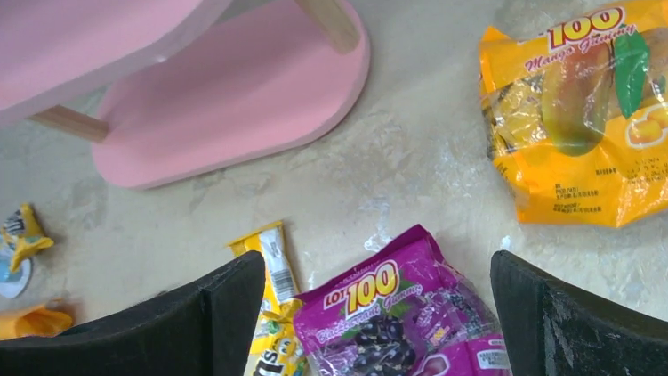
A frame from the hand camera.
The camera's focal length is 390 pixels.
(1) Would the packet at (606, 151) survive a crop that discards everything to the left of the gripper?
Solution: yes
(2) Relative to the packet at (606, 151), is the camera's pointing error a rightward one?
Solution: no
